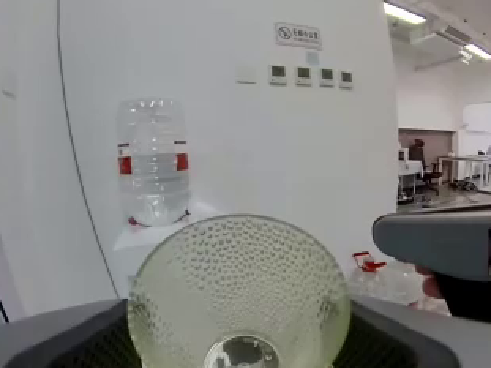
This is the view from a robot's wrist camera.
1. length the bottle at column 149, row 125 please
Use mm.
~442 mm.
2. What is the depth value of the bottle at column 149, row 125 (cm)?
~76.0 cm.
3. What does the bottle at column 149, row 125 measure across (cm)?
~23.3 cm.
